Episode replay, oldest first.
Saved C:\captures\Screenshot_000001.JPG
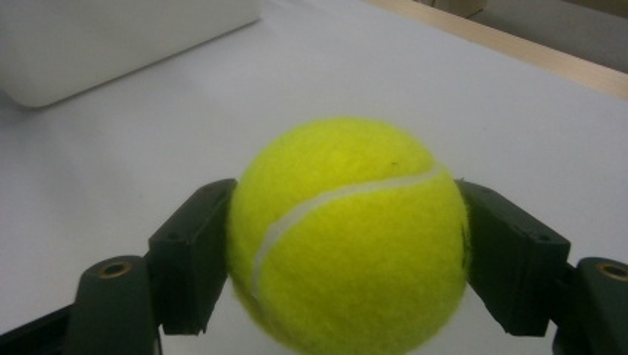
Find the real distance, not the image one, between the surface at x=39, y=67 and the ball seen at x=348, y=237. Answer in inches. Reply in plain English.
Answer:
The vector from the surface at x=39, y=67 to the ball seen at x=348, y=237 has a length of 12.5 inches.
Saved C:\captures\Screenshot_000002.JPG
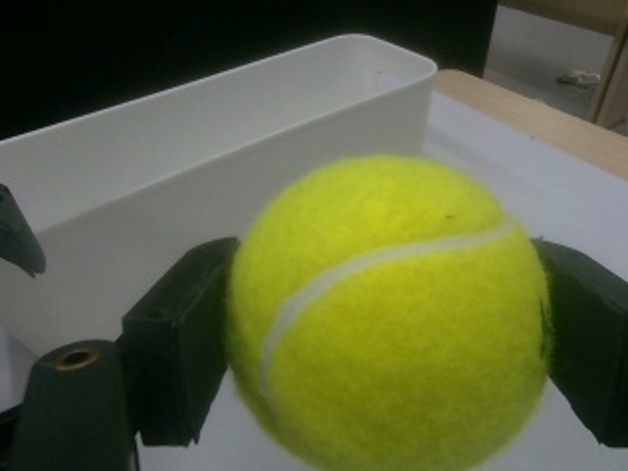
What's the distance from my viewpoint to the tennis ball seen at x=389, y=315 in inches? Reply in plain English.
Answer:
The tennis ball seen at x=389, y=315 is at a depth of 2.6 inches.
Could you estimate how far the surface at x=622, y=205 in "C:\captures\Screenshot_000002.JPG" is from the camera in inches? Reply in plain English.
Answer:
The range from the camera to the surface at x=622, y=205 in "C:\captures\Screenshot_000002.JPG" is 11.7 inches.
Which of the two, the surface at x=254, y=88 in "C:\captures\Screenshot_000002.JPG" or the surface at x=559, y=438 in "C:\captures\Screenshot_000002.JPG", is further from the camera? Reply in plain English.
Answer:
Out of the surface at x=254, y=88 in "C:\captures\Screenshot_000002.JPG" and the surface at x=559, y=438 in "C:\captures\Screenshot_000002.JPG", the one further from the camera is the surface at x=254, y=88 in "C:\captures\Screenshot_000002.JPG".
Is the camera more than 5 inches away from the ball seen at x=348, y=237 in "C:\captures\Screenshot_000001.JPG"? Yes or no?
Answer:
no
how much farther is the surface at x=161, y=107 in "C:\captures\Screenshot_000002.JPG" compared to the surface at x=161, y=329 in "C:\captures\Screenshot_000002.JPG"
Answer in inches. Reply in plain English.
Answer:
Along the viewing axis, the surface at x=161, y=107 in "C:\captures\Screenshot_000002.JPG" lies beyond the surface at x=161, y=329 in "C:\captures\Screenshot_000002.JPG" by 8.3 inches.
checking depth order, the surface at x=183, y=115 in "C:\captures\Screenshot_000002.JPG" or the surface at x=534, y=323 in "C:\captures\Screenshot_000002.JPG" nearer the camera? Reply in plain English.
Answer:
Out of the surface at x=183, y=115 in "C:\captures\Screenshot_000002.JPG" and the surface at x=534, y=323 in "C:\captures\Screenshot_000002.JPG", closest to the camera is the surface at x=534, y=323 in "C:\captures\Screenshot_000002.JPG".
